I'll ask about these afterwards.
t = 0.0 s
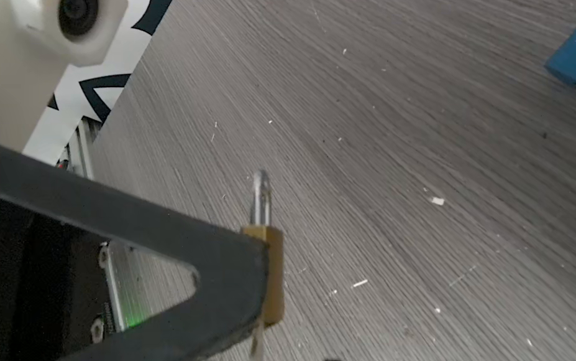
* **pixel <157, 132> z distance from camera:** 16.7 in
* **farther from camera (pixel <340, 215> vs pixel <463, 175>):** Pixel <340, 215>
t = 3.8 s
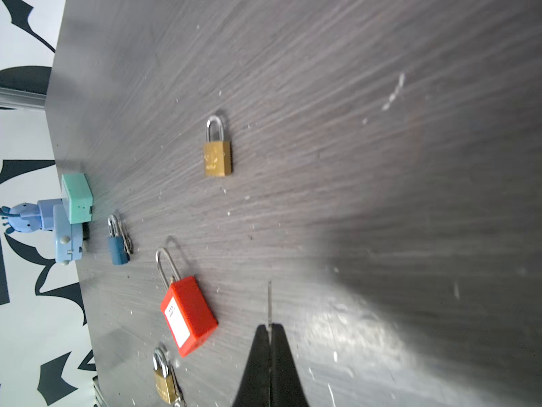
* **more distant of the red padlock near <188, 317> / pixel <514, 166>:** The red padlock near <188, 317>
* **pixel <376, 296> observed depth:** 3.8 in
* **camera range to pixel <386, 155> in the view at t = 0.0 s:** 9.2 in
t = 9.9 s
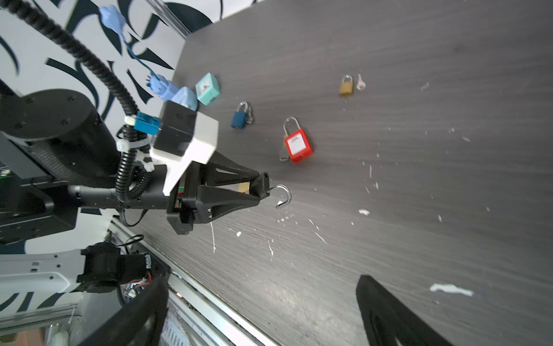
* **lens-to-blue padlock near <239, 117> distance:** 18.0 in
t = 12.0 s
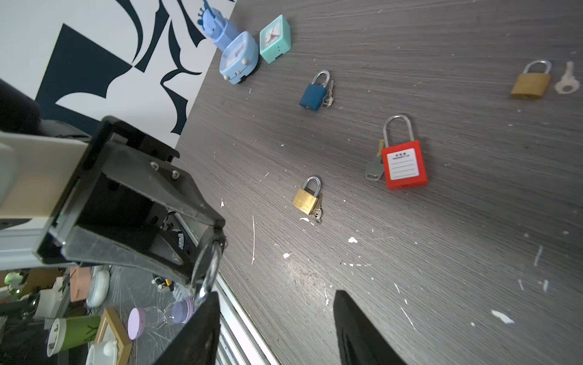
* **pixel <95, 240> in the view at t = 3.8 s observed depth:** 16.3 in
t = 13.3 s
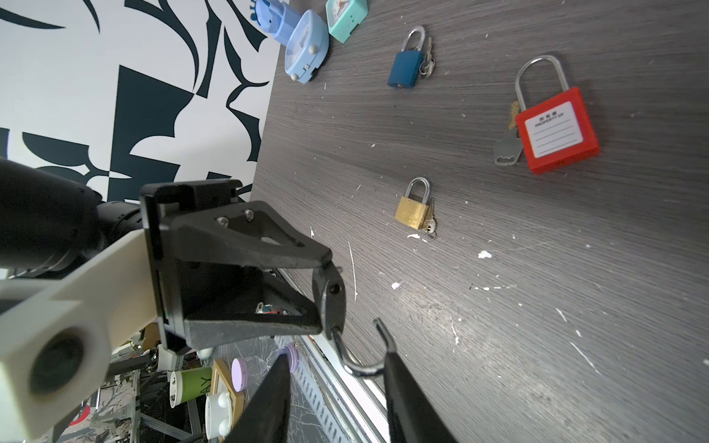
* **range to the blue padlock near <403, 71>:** 11.7 in
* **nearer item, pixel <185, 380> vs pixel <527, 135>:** Pixel <527, 135>
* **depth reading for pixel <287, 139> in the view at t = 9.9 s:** 14.1 in
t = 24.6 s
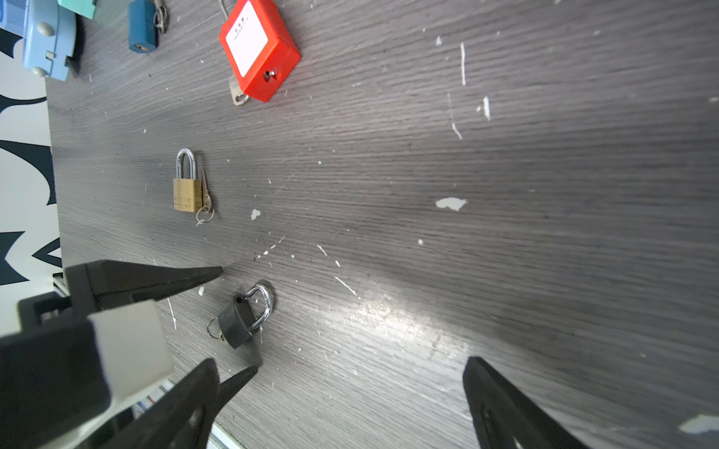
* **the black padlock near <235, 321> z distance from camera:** 7.5 in
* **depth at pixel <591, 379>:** 3.8 in
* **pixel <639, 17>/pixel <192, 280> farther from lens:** Pixel <192, 280>
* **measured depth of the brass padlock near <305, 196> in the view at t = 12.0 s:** 12.1 in
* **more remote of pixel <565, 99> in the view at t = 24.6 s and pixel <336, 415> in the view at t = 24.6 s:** Pixel <336, 415> in the view at t = 24.6 s
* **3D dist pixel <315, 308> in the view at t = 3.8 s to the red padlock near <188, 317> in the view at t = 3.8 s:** 4.1 in
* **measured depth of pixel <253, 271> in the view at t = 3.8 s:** 5.7 in
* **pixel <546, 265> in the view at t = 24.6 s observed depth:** 3.9 in
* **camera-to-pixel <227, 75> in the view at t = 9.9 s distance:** 21.7 in
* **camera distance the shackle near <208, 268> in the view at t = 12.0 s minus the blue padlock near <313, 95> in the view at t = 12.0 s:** -8.5 in
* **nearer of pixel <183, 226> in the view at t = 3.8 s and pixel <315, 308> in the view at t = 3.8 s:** Pixel <315, 308> in the view at t = 3.8 s
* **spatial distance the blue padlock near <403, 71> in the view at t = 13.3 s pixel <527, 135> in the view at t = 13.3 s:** 6.5 in
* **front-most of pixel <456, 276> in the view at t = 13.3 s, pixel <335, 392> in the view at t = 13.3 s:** Pixel <456, 276> in the view at t = 13.3 s
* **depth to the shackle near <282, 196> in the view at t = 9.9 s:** 14.0 in
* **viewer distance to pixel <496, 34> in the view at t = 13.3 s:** 9.2 in
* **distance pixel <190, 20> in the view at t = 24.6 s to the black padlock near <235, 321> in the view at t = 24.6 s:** 9.3 in
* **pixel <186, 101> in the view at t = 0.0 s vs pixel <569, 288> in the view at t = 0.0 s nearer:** Pixel <569, 288> in the view at t = 0.0 s
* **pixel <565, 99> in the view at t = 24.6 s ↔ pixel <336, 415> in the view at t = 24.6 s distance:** 7.6 in
